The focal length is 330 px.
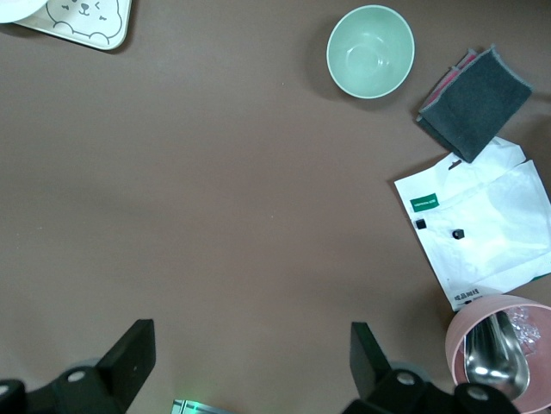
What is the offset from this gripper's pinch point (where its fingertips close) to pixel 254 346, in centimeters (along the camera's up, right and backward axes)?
(-19.9, -3.3, -46.1)

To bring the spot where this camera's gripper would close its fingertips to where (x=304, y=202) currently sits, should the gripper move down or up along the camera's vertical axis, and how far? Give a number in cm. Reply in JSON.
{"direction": "up", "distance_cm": 7.0}

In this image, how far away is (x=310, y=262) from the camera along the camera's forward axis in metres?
0.585

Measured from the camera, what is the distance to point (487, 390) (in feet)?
0.312

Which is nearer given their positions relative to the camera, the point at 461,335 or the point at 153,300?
the point at 461,335

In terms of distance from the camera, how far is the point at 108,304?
0.613 m

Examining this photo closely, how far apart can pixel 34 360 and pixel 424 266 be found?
0.758 metres

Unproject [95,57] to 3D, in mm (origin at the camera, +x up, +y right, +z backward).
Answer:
(237, -286, -519)

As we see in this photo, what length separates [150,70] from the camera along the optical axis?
0.521 m

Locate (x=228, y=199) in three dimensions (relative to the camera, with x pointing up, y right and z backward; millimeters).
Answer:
(15, -83, -564)

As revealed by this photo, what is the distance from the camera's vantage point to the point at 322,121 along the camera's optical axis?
0.531m

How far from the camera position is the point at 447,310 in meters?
0.597

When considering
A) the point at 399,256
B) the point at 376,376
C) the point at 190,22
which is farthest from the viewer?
the point at 399,256

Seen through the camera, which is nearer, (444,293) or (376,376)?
(376,376)

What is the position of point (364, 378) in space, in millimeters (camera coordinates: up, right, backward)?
(-63, 32, -124)

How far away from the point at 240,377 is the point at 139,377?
0.569 metres

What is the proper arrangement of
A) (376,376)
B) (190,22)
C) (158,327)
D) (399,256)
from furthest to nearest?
(158,327), (399,256), (190,22), (376,376)

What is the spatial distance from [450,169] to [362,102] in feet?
0.589

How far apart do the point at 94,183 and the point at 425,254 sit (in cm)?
58.1

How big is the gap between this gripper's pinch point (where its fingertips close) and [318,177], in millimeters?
410

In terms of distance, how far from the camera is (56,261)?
595 mm

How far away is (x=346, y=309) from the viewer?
23.72 inches

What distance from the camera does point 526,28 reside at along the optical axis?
1.621ft

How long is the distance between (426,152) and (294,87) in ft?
0.775

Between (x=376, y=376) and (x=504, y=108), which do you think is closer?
(x=376, y=376)

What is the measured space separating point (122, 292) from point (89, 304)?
70mm

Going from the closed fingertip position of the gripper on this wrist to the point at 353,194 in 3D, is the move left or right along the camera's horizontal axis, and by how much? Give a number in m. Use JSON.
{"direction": "right", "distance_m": 0.137}
